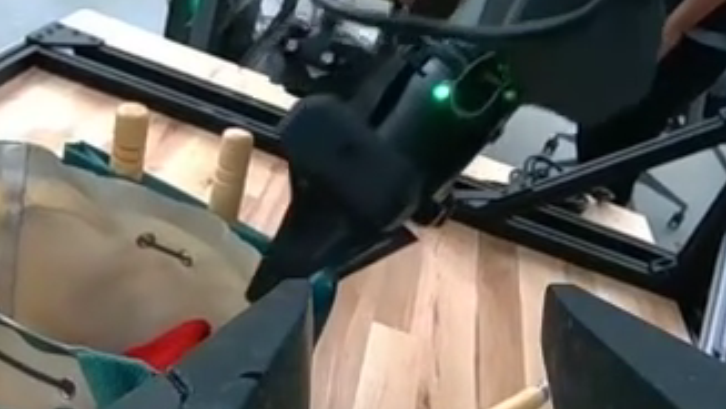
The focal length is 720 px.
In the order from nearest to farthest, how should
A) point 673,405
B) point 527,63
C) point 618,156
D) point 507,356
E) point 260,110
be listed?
point 673,405, point 527,63, point 507,356, point 618,156, point 260,110

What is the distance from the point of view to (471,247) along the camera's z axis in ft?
2.451

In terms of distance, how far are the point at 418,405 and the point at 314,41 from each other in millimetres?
291

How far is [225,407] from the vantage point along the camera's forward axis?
0.223 ft

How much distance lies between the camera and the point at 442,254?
716 millimetres

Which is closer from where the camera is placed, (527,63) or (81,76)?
(527,63)

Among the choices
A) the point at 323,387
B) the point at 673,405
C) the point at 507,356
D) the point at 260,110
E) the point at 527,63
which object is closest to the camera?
the point at 673,405

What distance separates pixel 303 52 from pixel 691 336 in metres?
0.559

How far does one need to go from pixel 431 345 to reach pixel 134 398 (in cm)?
53.8

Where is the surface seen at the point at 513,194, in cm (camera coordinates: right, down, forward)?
(16.1, -1.1, 76.9)

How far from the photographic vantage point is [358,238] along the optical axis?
0.315m

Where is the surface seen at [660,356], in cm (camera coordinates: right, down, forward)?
(3.3, 1.7, 7.9)

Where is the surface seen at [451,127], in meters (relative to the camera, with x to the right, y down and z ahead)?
(0.041, -0.035, 0.329)

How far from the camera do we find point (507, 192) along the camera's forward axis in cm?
77.7

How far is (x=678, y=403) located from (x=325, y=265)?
26.1 centimetres

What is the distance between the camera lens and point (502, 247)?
76.7 cm

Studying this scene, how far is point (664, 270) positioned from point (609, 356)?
2.481 feet

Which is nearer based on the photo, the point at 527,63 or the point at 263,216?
the point at 527,63

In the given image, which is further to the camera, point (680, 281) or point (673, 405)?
point (680, 281)

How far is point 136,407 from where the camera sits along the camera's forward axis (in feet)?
0.225

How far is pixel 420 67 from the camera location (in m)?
0.340

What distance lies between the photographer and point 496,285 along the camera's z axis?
699 mm

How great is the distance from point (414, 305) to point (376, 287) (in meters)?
0.037
